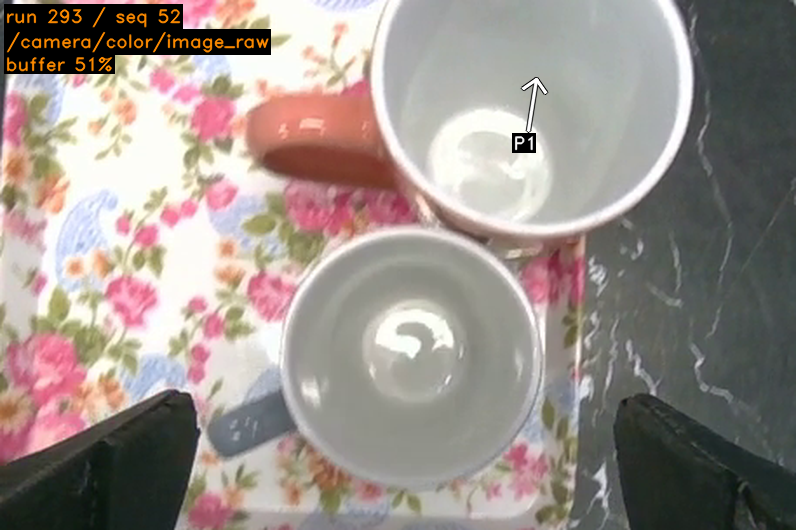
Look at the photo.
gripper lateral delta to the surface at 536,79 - right 4 centimeters
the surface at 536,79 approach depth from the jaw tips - 15 centimeters
